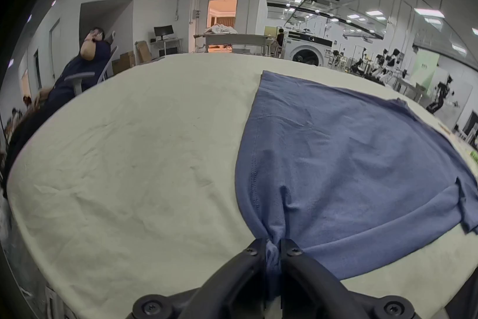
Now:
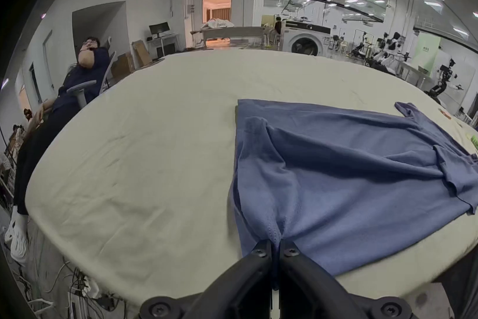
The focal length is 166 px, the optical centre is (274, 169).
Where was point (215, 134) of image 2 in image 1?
[210, 127]
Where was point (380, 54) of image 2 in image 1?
[378, 71]
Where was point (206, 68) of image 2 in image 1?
[206, 66]
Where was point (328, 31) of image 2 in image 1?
[329, 44]
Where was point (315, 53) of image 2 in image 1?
[316, 64]
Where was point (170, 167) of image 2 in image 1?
[150, 161]
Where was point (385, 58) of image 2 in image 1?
[384, 75]
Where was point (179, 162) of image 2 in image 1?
[162, 156]
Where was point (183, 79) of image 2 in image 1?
[181, 74]
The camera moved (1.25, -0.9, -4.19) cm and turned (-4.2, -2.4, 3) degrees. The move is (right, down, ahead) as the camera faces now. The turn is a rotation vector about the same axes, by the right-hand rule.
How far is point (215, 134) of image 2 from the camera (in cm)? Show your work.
Match in image 1: (210, 127)
Lens distortion: too large to triangulate
Depth by eye ≈ 23.2 cm
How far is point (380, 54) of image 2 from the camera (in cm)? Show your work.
Match in image 1: (378, 71)
Lens distortion: too large to triangulate
Depth by eye ≈ 378.5 cm
